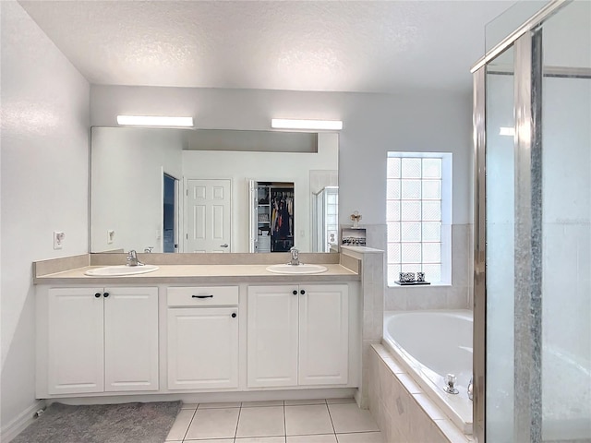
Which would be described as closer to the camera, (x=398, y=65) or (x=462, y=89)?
(x=398, y=65)

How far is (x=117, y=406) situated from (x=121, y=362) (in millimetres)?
303

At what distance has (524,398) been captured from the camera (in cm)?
97

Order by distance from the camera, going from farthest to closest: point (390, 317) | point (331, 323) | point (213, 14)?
1. point (390, 317)
2. point (331, 323)
3. point (213, 14)

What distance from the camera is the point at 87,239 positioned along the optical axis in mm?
2582

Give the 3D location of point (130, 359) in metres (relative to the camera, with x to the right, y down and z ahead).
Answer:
(-1.06, 0.89, 2.05)

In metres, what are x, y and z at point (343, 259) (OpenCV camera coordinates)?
(0.39, 0.31, 2.57)

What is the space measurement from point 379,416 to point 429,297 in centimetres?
125

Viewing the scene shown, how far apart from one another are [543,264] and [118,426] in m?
2.27

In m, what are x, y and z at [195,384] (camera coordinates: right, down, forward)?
(-0.66, 1.07, 2.08)

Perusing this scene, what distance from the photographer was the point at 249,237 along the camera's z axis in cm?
270

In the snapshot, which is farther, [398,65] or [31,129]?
[398,65]

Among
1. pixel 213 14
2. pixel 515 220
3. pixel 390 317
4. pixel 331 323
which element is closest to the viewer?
pixel 515 220

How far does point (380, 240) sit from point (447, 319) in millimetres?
827

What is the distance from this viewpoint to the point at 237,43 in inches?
79.3

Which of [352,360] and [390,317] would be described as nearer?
[352,360]

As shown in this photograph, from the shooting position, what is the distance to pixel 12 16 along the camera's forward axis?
5.60 feet

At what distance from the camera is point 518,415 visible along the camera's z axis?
0.98 metres

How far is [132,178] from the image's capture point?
268 cm

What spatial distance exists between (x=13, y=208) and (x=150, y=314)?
96 cm

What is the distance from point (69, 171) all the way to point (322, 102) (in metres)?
2.03

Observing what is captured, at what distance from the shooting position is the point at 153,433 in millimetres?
1815

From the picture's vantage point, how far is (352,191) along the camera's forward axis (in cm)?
275
